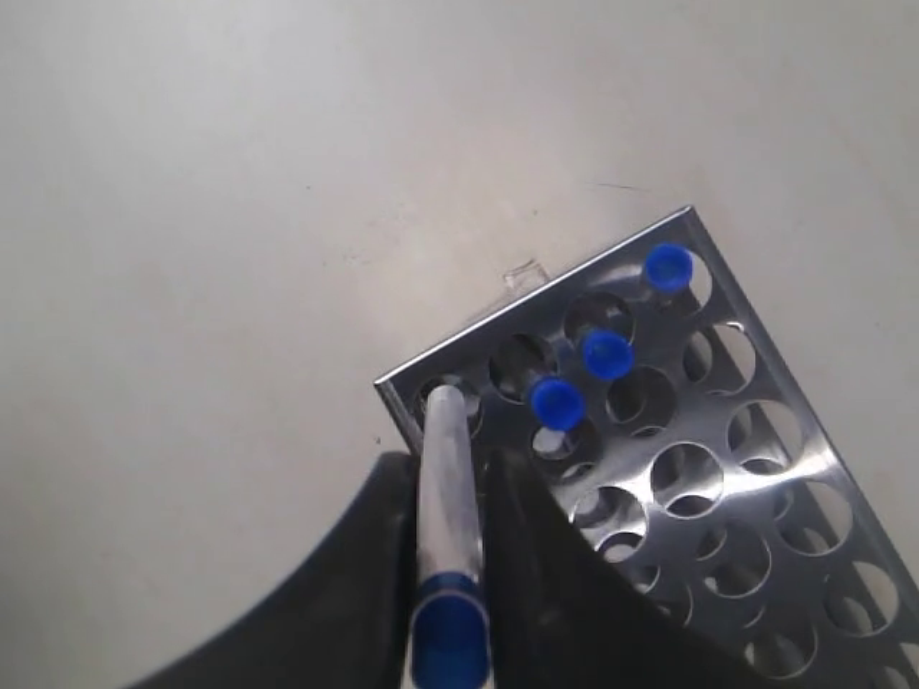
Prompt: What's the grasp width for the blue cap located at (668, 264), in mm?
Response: 11 mm

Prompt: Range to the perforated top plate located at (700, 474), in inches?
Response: 8.3 in

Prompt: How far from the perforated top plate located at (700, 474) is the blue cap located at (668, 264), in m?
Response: 0.070 m

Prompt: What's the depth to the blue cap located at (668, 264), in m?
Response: 0.178 m

